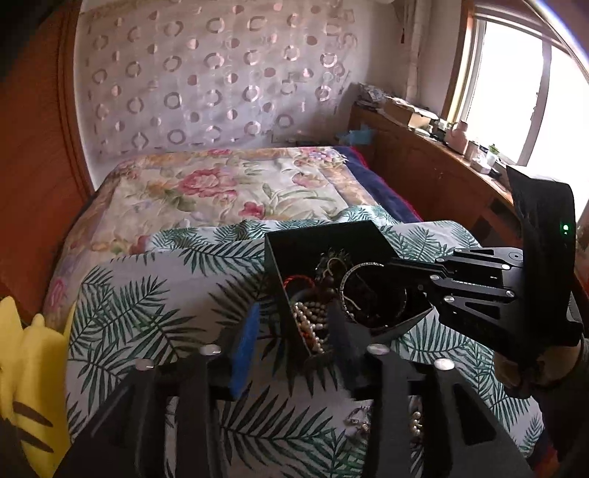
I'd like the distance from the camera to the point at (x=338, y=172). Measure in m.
1.11
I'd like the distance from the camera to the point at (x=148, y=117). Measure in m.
1.29
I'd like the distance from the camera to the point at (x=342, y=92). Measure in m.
1.66
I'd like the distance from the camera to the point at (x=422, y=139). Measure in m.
1.23
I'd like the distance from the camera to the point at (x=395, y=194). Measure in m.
1.01
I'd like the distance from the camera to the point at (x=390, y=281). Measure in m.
0.18
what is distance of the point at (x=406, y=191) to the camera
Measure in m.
1.48
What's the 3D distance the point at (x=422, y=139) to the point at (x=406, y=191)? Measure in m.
0.41
